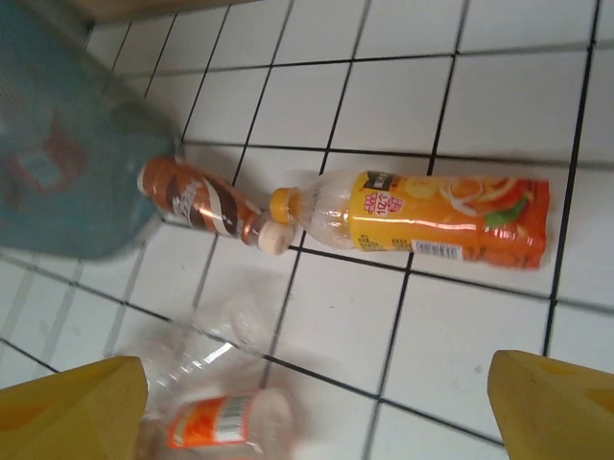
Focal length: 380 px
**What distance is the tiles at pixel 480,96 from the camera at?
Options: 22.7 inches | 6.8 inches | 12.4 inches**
12.4 inches

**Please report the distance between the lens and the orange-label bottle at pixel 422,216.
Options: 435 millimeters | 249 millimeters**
249 millimeters

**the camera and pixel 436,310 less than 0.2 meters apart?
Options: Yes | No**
No

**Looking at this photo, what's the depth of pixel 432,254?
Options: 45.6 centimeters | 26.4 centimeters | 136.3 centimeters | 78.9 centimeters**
26.4 centimeters

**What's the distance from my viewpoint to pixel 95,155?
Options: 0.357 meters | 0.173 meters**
0.357 meters

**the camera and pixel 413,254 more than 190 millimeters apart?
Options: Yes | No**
Yes

